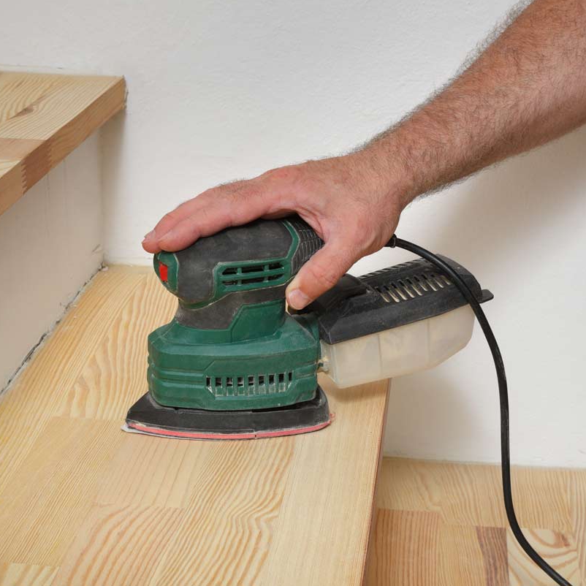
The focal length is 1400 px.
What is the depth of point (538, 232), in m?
1.15
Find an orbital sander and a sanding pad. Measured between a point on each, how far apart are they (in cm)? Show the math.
Orbital sander: pixel (281, 345), depth ≈ 91.0 cm
Sanding pad: pixel (227, 419), depth ≈ 92.2 cm
Difference across the image ≈ 6.1 cm
Depth difference = 92.2 - 91.0 = 1.2 cm
Total distance = √(difference across the image² + depth difference²) = √(6.1² + 1.2²) = 6.2 cm
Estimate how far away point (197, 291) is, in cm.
88.4
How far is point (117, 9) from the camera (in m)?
1.12
